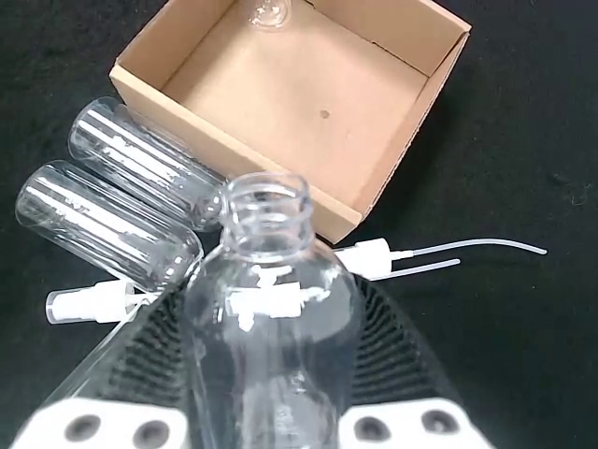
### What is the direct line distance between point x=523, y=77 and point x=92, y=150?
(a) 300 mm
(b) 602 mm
(a) 300 mm

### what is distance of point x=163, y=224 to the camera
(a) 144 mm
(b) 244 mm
(b) 244 mm

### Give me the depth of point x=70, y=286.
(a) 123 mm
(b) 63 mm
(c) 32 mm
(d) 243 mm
(d) 243 mm

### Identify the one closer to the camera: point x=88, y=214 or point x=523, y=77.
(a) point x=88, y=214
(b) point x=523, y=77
(a) point x=88, y=214

